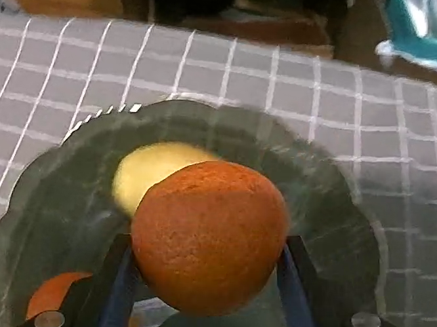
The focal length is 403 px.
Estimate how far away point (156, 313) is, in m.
0.249
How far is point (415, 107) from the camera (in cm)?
34.2
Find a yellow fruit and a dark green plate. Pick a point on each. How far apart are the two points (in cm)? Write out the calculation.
Yellow fruit: at (152, 168), depth ≈ 25.5 cm
Dark green plate: at (339, 196), depth ≈ 26.2 cm
Difference across the image ≈ 12.6 cm
Depth difference = 26.2 − 25.5 = 0.7 cm
Total distance = √(difference across the image² + depth difference²) = √(12.6² + 0.7²) = 12.6 cm
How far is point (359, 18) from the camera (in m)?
0.628
